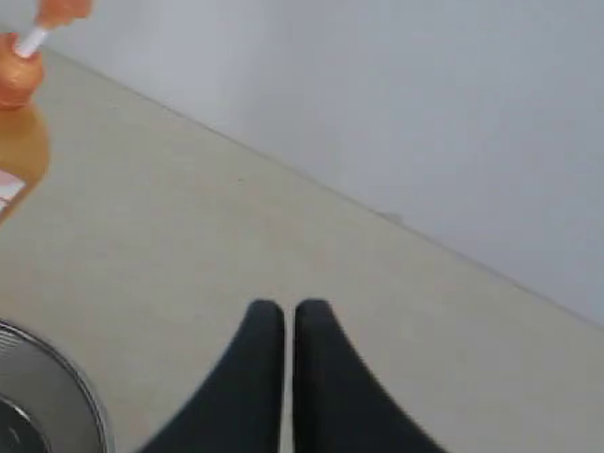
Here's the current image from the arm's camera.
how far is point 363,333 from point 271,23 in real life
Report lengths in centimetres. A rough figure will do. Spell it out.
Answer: twenty-eight centimetres
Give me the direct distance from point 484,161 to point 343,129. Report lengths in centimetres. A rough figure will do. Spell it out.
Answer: thirteen centimetres
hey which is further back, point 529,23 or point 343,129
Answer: point 343,129
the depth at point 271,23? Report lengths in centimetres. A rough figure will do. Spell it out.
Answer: sixty centimetres
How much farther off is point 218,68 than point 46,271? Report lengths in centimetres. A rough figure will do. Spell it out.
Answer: twelve centimetres
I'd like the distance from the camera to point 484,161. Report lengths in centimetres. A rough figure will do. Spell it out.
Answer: fifty-seven centimetres
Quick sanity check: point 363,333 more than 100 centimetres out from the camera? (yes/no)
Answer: no
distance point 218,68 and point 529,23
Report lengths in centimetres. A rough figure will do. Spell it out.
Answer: thirty centimetres
